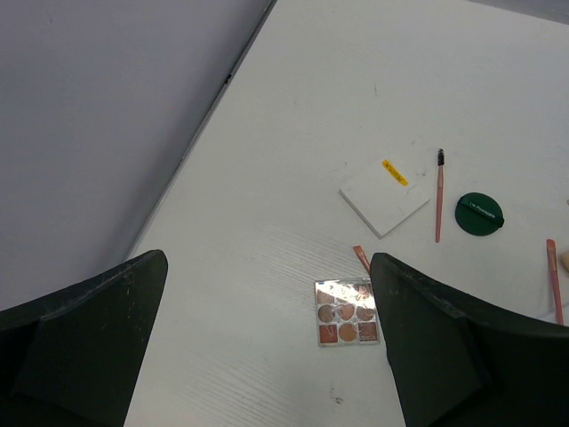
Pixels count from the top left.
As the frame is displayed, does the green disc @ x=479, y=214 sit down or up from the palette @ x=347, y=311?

up

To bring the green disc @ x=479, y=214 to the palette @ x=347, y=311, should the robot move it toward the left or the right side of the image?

left

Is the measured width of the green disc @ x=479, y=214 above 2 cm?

yes

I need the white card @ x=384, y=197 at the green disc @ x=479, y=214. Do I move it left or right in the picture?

right

